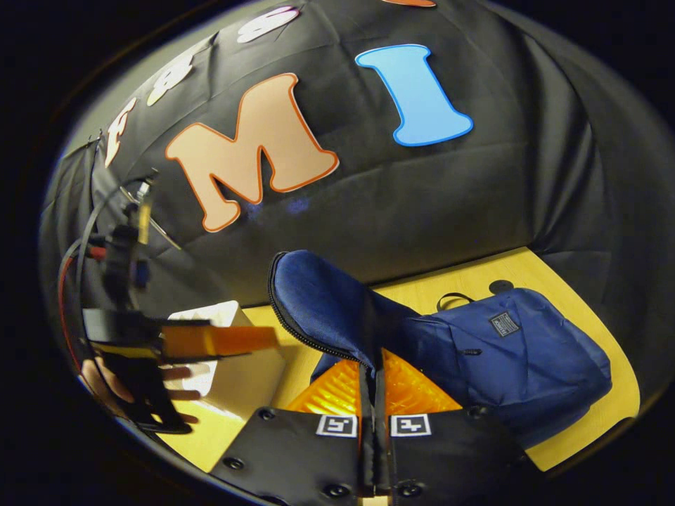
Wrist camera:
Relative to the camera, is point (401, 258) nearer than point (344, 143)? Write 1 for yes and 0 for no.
0
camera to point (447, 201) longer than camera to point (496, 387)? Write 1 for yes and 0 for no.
1
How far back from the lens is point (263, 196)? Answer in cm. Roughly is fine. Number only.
43
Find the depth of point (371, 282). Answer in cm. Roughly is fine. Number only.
54
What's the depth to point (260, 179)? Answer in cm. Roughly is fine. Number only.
41
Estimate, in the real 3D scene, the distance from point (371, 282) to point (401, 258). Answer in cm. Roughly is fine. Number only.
11
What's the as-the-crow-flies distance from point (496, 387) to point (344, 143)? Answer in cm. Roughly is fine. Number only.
49
